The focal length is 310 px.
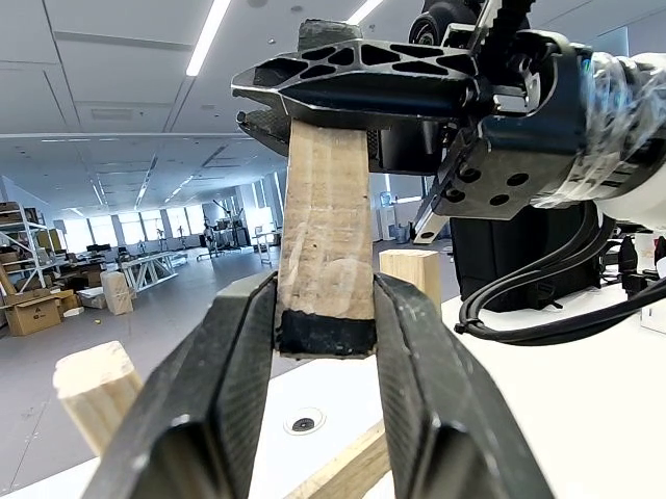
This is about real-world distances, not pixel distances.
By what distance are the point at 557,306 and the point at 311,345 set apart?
0.766m

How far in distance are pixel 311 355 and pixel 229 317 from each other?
28 mm

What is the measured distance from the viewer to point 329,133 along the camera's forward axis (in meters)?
0.107

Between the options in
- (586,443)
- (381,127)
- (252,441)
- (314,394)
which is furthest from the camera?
(314,394)

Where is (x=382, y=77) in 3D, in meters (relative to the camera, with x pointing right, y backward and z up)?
(0.016, -0.106, 0.064)

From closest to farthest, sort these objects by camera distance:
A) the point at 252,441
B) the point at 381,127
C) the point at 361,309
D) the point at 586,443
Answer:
1. the point at 252,441
2. the point at 361,309
3. the point at 381,127
4. the point at 586,443

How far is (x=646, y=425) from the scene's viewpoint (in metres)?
0.335

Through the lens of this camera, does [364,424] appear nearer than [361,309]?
No

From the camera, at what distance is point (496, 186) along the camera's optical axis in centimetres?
12.0

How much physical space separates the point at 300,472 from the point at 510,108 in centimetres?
37.8

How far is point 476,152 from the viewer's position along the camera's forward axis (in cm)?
10.7

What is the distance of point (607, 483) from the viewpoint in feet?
0.914

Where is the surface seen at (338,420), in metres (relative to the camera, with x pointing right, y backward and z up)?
(0.007, -0.417, -0.205)

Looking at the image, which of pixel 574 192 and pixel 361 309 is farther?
pixel 574 192

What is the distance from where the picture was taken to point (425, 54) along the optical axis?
0.381ft

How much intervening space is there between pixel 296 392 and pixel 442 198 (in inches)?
17.39

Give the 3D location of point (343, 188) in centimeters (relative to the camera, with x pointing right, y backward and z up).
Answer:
(0.3, -10.3, 2.6)

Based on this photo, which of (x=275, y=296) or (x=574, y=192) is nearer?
(x=275, y=296)

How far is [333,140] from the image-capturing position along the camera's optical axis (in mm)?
107

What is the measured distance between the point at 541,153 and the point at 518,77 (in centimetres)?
3.4

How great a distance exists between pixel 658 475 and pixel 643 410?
0.106 meters

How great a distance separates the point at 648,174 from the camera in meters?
0.120

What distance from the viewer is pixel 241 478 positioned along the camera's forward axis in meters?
0.061
